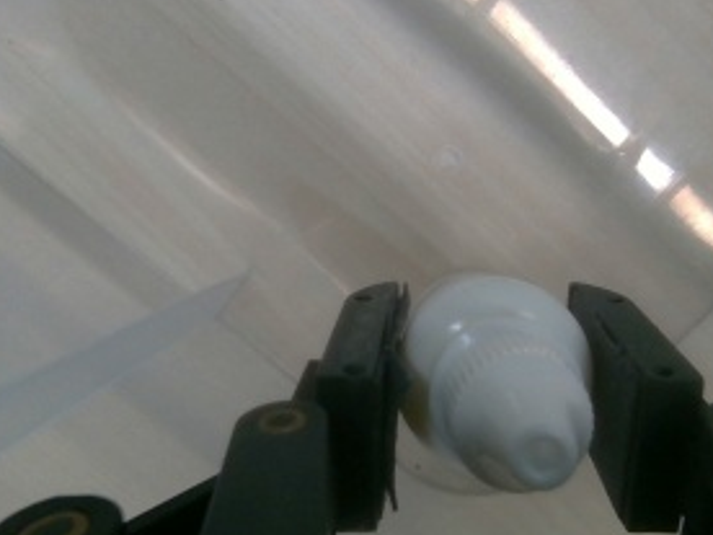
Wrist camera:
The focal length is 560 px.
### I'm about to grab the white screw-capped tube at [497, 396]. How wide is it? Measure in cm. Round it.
3 cm.

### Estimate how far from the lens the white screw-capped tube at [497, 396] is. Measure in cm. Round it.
7 cm.

